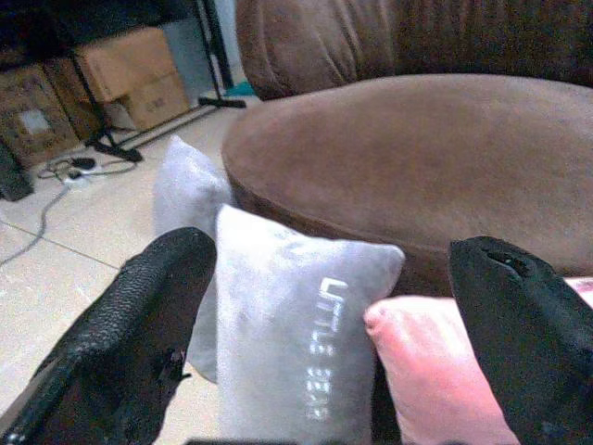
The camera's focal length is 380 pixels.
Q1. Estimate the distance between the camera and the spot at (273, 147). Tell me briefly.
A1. 545 millimetres or so.

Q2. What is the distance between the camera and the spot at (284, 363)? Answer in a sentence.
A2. I'd say 398 millimetres.

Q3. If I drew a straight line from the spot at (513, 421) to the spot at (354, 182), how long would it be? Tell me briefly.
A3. Around 374 millimetres.

